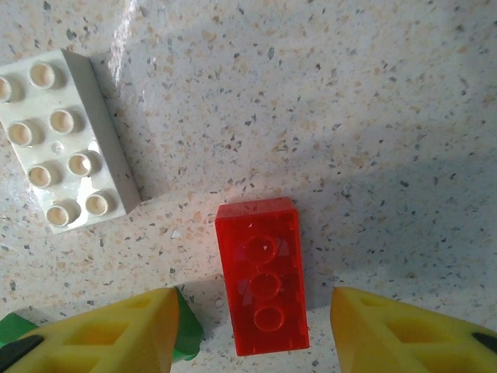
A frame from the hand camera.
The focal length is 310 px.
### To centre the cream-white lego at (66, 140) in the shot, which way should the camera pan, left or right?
left

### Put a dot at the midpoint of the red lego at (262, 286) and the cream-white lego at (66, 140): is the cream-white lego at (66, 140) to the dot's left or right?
left

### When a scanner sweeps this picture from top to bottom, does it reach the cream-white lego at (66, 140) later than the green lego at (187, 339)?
no

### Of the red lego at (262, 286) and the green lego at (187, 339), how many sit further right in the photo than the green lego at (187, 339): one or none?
one

